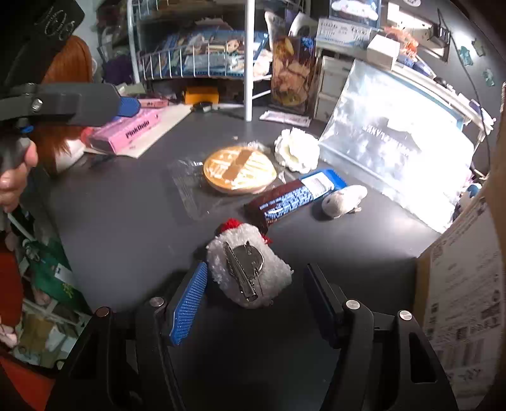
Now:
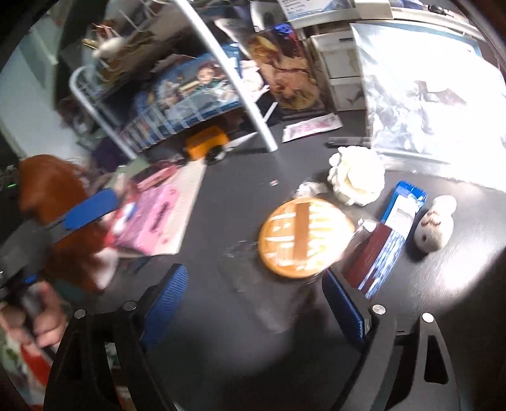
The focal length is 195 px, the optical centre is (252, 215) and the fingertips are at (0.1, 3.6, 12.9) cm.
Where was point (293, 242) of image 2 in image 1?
[228, 166]
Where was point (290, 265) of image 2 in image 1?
[220, 178]
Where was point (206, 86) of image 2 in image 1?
[227, 53]
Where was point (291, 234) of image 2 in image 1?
[230, 162]
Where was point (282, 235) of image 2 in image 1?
[223, 160]
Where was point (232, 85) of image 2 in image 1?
[245, 61]
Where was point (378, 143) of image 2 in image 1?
[325, 140]
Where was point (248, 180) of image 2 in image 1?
[218, 130]
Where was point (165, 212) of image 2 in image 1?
[142, 129]
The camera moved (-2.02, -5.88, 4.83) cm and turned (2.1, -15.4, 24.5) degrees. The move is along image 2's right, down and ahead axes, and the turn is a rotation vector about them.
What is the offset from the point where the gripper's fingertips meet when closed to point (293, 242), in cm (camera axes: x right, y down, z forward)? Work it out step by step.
Match in image 1: (228, 166)
Lens distortion: small
Corrected for the turn = (228, 166) rotated by (-2.1, 15.4, -24.5) degrees = (263, 177)
Shift in y = 177 - 242 = -65 px
Pixels from centre = 177 - 215 = -38 px
Depth = (focal length * move down - pixels from centre * move ahead) / shift = (195 * (-5.88) - (-38) * 4.83) / (-65) = (-1146.6 - (-183.54)) / (-65) = -963.06 / (-65) = 14.8 cm
Right of the camera = (x - centre x) * depth / focal length = (293 - 252) * 14.8 / 195 = 3.1 cm
Down from the camera = (y - centre y) * depth / focal length = (242 - 215) * 14.8 / 195 = 2.0 cm
From the fingertips = (right, down, depth) - fingertips = (3.1, 2.0, 14.8) - (0.1, 3.6, 12.9) = (3.0, -1.6, 1.9) cm
Would the fingertips close on that exact spot? no
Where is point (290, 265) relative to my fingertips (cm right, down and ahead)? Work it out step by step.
Match in image 1: (220, 178)
Lens distortion: small
Corrected for the turn = (220, 178) rotated by (-2.1, 15.4, -24.5) degrees = (261, 191)
Shift in y = 191 - 265 = -74 px
Pixels from centre = 191 - 215 = -24 px
Depth = (focal length * move down - pixels from centre * move ahead) / shift = (195 * (-5.88) - (-24) * 4.83) / (-74) = (-1146.6 - (-115.92)) / (-74) = -1030.68 / (-74) = 13.9 cm
Right of the camera ~ 2.8 cm
Down from the camera ~ 3.7 cm
From the fingertips = (right, down, depth) - fingertips = (2.8, 3.7, 13.9) - (0.1, 3.6, 12.9) = (2.7, 0.1, 1.0) cm
Would the fingertips close on that exact spot? maybe
